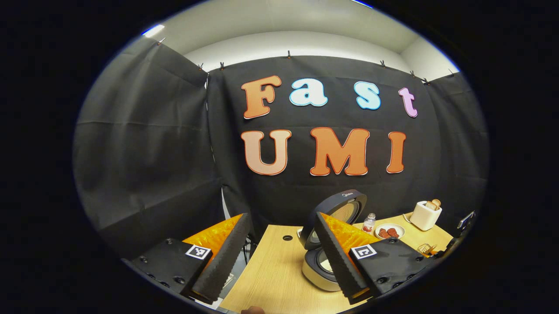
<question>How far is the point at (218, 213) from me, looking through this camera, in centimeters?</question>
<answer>About 84.2 centimeters.</answer>
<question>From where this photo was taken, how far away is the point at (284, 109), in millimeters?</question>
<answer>About 803 millimeters.</answer>
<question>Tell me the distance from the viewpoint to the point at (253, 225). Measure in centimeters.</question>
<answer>About 106.0 centimeters.</answer>
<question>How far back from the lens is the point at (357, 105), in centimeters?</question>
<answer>About 71.9 centimeters.</answer>
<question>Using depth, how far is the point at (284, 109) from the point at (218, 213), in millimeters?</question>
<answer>About 907 millimeters.</answer>
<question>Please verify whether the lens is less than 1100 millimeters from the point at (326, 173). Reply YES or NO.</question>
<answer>YES.</answer>
